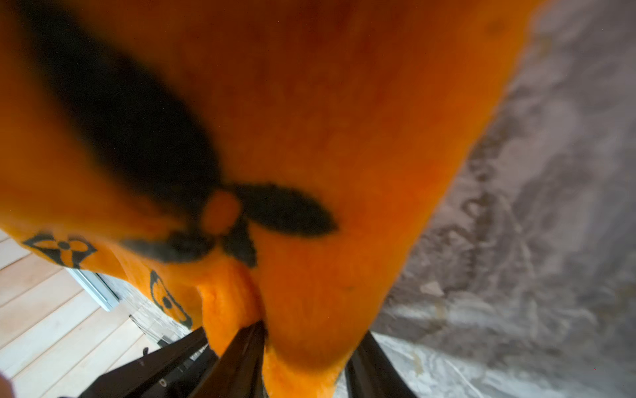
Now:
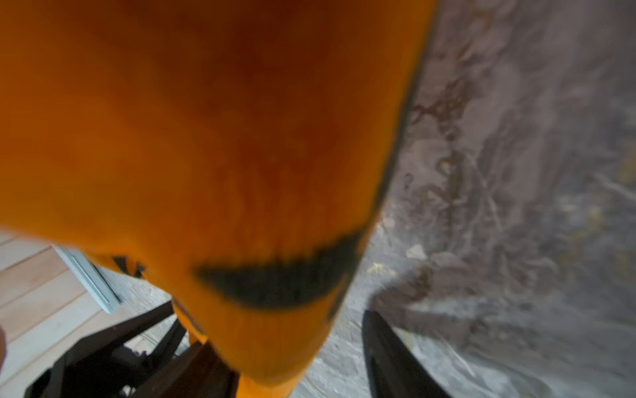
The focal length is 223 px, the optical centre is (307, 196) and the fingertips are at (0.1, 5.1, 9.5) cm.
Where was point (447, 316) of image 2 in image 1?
[462, 351]
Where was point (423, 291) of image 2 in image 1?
[438, 325]
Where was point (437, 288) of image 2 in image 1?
[454, 324]
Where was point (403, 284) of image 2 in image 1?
[415, 316]
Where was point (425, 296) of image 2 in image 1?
[439, 329]
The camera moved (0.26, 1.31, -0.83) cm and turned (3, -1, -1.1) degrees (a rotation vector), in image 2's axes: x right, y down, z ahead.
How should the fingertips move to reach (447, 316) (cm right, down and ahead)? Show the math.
In image 1: (462, 351)
Lens distortion: small
Without the rotation = (462, 351) rotated by (-3, 1, 1.1) degrees = (471, 374)
Parallax in y = 374 - 316 = 58 px
Pixels from centre = 374 - 196 = 178 px
Depth = (focal length * move down - pixels from centre * move ahead) / parallax = (223 * 1.31 - 178 * (-0.83)) / 58 = (292.13 - (-147.74)) / 58 = 439.87 / 58 = 7.6 cm
Right of the camera: about 4.8 cm
Down from the camera: about 3.8 cm
From the fingertips = (right, down, depth) - fingertips = (4.8, 3.8, 7.6) - (0.1, 5.1, 9.5) = (4.7, -1.3, -1.9) cm
Between the fingers? no
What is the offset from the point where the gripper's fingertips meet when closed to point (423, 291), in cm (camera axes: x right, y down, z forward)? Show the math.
In image 1: (438, 325)
Lens distortion: small
Without the rotation = (438, 325) rotated by (-3, 1, 1.1) degrees = (445, 345)
Parallax in y = 345 - 291 = 54 px
Pixels from centre = 345 - 196 = 149 px
Depth = (focal length * move down - pixels from centre * move ahead) / parallax = (223 * 1.31 - 149 * (-0.83)) / 54 = (292.13 - (-123.67)) / 54 = 415.8 / 54 = 7.7 cm
Right of the camera: about 4.0 cm
Down from the camera: about 3.1 cm
From the fingertips = (right, down, depth) - fingertips = (4.0, 3.1, 7.7) - (0.1, 5.1, 9.5) = (3.9, -2.0, -1.8) cm
Between the fingers? no
